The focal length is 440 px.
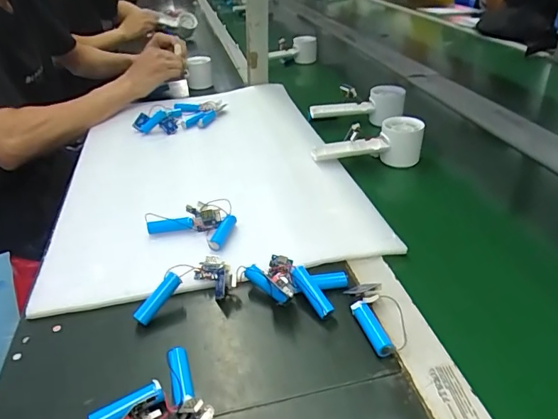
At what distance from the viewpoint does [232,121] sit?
0.80 m

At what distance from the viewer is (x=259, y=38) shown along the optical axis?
2.821ft

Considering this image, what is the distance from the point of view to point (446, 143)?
1.98 m

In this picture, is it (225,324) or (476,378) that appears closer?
(225,324)

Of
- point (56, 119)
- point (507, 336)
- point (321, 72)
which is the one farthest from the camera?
point (321, 72)

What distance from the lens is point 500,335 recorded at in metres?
0.66

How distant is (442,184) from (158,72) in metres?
0.55

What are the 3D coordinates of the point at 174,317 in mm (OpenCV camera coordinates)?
(-96, 99, 410)

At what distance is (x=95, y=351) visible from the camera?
376mm

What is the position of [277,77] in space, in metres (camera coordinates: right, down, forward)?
(-0.003, -0.343, 1.156)

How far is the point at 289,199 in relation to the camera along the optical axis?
0.84 metres

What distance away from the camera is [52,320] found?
395mm

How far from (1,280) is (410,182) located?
1.65 m

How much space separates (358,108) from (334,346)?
0.49 m

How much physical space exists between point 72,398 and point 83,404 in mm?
16

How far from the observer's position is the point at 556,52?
1057 mm

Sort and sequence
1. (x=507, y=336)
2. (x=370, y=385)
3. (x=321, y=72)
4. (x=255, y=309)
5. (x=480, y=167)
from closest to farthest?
(x=370, y=385)
(x=255, y=309)
(x=507, y=336)
(x=321, y=72)
(x=480, y=167)

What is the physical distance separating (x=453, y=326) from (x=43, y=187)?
80.7cm

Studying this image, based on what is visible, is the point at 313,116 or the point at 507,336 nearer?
the point at 507,336

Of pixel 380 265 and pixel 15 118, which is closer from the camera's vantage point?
pixel 380 265

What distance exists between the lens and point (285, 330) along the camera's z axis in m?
0.39

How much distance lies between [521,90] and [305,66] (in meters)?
1.00

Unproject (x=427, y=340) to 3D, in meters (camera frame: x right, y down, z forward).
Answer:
(0.120, 0.106, 0.358)
